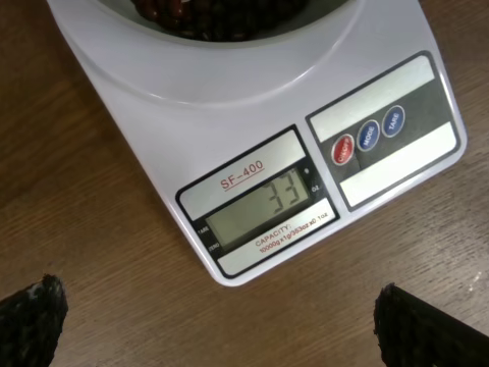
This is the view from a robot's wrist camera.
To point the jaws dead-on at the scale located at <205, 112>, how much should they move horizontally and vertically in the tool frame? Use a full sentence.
In the end effector's frame, pointing the fingers straight at the scale located at <205, 112> calls for a shift of 0.4 inches left and 1.3 inches up.

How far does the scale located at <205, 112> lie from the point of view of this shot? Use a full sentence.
Along the camera's viewing axis, the scale located at <205, 112> is 6.1 inches out.

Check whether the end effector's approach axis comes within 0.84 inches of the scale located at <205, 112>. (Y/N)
N

